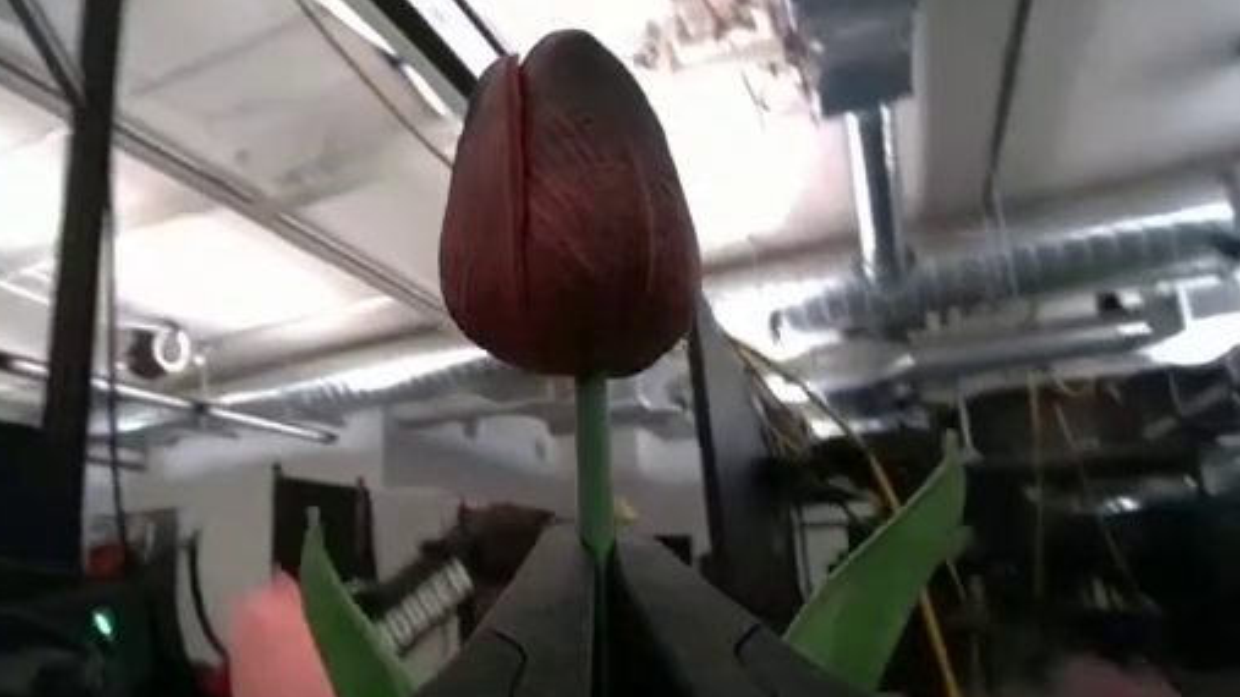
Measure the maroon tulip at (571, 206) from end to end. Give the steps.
Actual span ≈ 4.7 cm
Edge pixels: (565, 376), (578, 31)
Apparent span = √((578 − 565)² + (376 − 31)²) = 345 px
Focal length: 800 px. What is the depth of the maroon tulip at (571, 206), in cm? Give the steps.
Depth = focal length × actual span ÷ apparent span = 800 × 4.7 ÷ 345 = 10.9 cm
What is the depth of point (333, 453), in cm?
510.6
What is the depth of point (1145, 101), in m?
2.93
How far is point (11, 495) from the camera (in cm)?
217.6
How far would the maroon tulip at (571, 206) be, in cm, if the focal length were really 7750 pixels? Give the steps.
Depth = focal length × actual span ÷ apparent span = 7750 × 4.7 ÷ 345 = 105.6 cm
